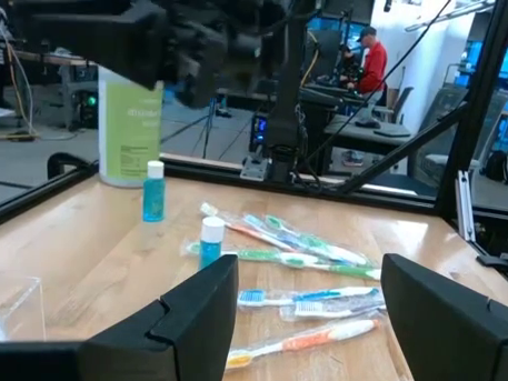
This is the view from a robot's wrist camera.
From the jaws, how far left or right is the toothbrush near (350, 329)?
That's 6.7 cm to the right.
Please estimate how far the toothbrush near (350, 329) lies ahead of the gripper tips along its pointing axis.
It's 20.7 cm.
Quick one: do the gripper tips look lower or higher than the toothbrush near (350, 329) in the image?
In the image, the gripper tips appear higher than the toothbrush near (350, 329).
